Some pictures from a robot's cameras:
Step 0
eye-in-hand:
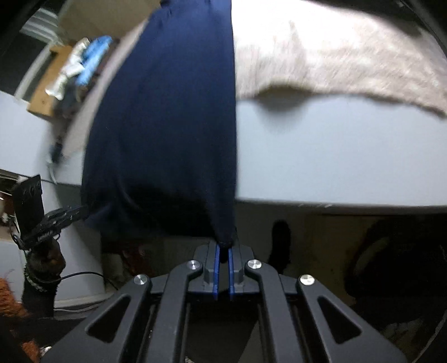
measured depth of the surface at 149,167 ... 15.8 cm
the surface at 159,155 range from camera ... 15.6 cm
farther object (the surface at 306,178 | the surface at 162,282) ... The surface at 306,178
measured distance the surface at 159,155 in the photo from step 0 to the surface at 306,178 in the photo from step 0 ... 13.2 cm
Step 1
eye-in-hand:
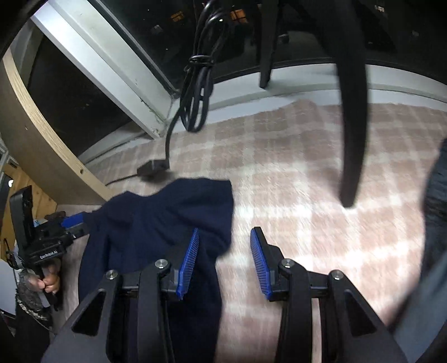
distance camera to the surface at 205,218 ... 13.8 cm
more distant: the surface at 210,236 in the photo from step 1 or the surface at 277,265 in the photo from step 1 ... The surface at 210,236 in the photo from step 1
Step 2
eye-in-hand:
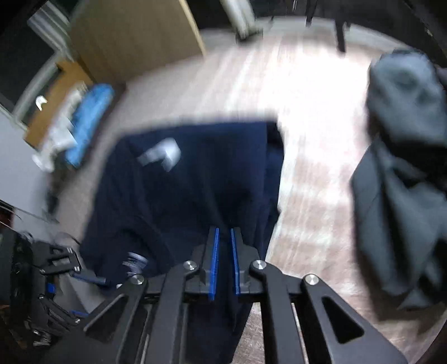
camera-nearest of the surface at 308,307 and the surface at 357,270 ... The surface at 308,307
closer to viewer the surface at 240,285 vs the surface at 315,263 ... The surface at 240,285
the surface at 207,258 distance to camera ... 8.1 cm
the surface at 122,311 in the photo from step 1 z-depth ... 4.7 cm
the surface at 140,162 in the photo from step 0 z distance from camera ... 16.5 cm
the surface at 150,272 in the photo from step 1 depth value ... 6.5 cm
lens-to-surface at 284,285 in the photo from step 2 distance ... 5.9 cm
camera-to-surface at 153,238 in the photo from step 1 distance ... 14.9 cm
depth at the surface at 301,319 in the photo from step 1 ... 4.0 cm
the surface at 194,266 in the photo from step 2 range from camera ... 7.4 cm
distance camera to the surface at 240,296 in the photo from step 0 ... 6.7 cm
